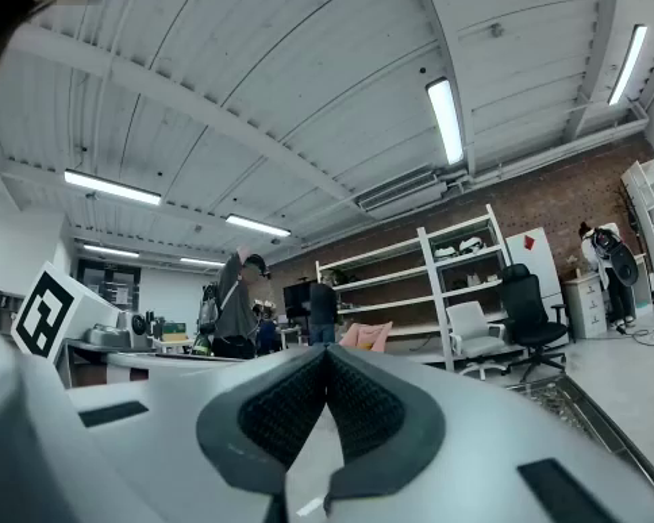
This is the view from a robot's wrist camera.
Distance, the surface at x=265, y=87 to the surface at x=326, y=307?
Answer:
2.65 m
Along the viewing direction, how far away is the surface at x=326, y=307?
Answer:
2.84 m
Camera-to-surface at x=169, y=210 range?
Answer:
2.79 m
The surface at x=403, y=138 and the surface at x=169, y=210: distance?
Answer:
3.64 m
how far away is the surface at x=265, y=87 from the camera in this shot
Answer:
1.39 m
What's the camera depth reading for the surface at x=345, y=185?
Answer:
3.07 m
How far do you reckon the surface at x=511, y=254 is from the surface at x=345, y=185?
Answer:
2.53 m
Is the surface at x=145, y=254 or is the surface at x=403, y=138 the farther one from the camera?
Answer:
the surface at x=145, y=254
